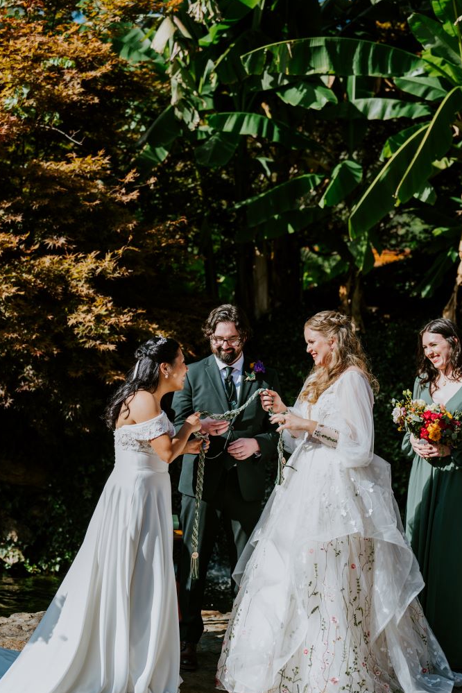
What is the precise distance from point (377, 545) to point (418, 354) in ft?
4.97

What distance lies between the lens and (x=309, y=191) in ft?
29.7

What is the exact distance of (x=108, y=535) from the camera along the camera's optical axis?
3.93m

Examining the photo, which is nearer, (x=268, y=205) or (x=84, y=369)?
(x=84, y=369)

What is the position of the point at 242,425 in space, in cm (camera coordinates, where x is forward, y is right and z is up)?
(475, 7, -50)

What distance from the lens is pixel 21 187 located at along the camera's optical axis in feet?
25.0

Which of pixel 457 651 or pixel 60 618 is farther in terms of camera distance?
pixel 457 651

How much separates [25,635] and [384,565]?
264 centimetres

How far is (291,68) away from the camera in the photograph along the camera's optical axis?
25.6 feet

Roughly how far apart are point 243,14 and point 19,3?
242cm

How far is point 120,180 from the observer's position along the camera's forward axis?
782cm

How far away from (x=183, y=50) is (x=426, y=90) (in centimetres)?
275

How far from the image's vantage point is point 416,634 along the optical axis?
4206 millimetres

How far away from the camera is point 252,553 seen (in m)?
4.36

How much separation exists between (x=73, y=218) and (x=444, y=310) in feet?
13.5

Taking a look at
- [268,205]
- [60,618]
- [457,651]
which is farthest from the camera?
[268,205]

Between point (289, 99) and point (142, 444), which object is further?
point (289, 99)

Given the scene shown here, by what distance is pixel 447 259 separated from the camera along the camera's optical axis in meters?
9.80

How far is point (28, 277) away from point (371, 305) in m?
6.28

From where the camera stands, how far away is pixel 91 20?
7925mm

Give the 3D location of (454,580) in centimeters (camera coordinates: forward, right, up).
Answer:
(469, 139, -147)

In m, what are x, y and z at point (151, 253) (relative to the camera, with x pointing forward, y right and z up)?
(7.87, -0.84, 0.99)

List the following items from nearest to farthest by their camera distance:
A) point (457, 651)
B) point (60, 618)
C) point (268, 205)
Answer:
point (60, 618) → point (457, 651) → point (268, 205)
